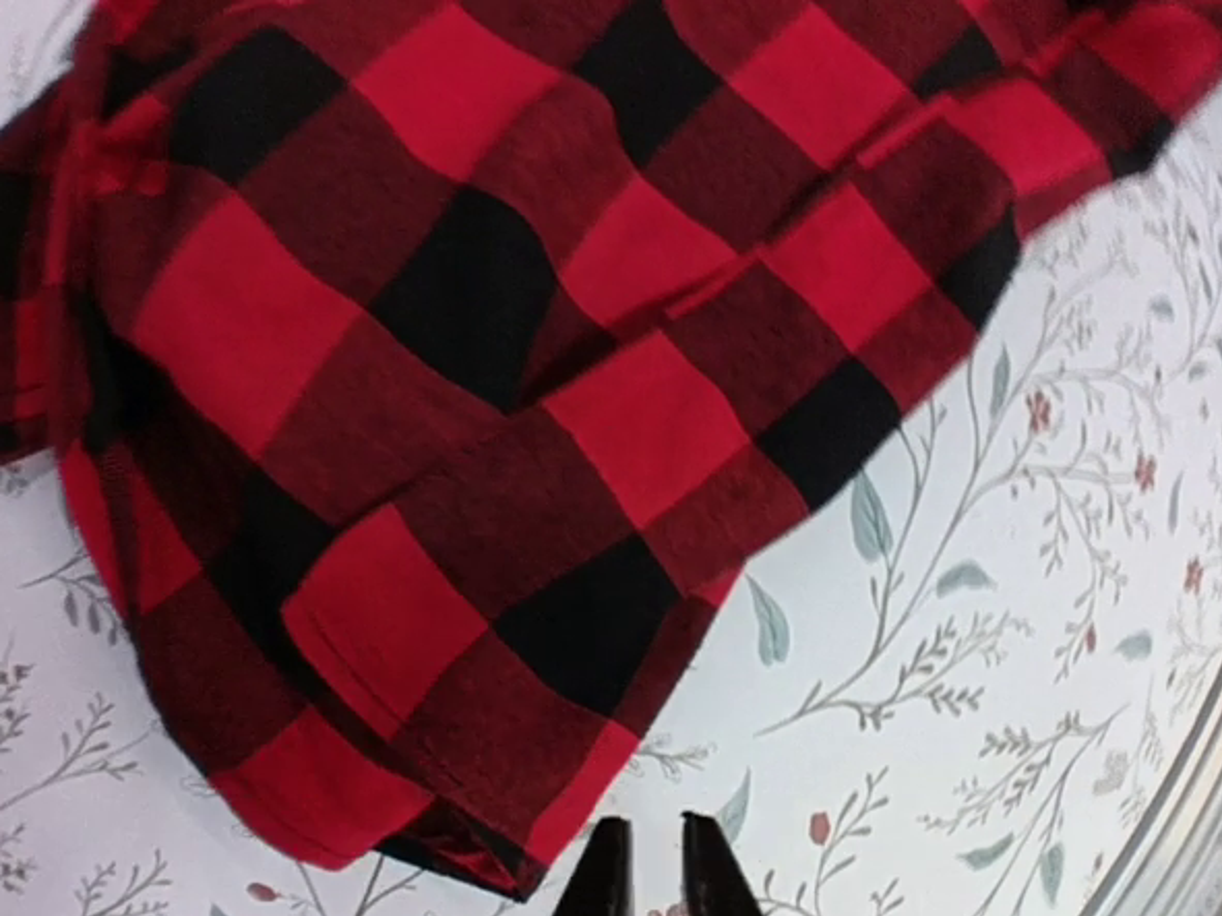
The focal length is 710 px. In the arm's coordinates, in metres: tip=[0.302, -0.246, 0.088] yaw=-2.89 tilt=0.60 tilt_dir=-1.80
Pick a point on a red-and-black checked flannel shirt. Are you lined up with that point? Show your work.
Red-and-black checked flannel shirt: pixel (439, 329)
Going straight down, the gripper lands at: (576, 739)
Offset right in the picture ≈ -0.032 m
Offset up in the picture ≈ 0.090 m
Picture right, in the arm's axes = (cos(yaw), sin(yaw)) = (cos(-2.89), sin(-2.89)) = (-0.969, -0.249)
Picture up, in the arm's axes = (-sin(yaw), cos(yaw)) = (0.249, -0.969)
Move = offset right · picture right + offset up · picture up = -0.032 · (-0.969, -0.249) + 0.090 · (0.249, -0.969) = (0.053, -0.079) m
Target = tip + move = (0.302, -0.246) + (0.053, -0.079) = (0.355, -0.325) m
Distance to move = √(0.053² + (-0.079)²) = 0.095 m
Lined up (within 0.02 m)? 0.095 ≥ 0.02, so no
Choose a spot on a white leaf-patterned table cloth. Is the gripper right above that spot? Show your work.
White leaf-patterned table cloth: pixel (931, 714)
Going straight down, the gripper lands at: (576, 739)
Offset right in the picture ≈ 0.120 m
Offset up in the picture ≈ -0.012 m, ignoring height (the point only appears above the landing spot because of the viewpoint)
Picture right, in the arm's axes = (cos(yaw), sin(yaw)) = (cos(-2.89), sin(-2.89)) = (-0.969, -0.249)
Picture up, in the arm's axes = (-sin(yaw), cos(yaw)) = (0.249, -0.969)
Move = offset right · picture right + offset up · picture up = 0.120 · (-0.969, -0.249) + (-0.012) · (0.249, -0.969) = (-0.119, -0.018) m
Target = tip + move = (0.302, -0.246) + (-0.119, -0.018) = (0.183, -0.264) m
Distance to move = √((-0.119)² + (-0.018)²) = 0.120 m
Lined up (within 0.02 m)? 0.120 ≥ 0.02, so no
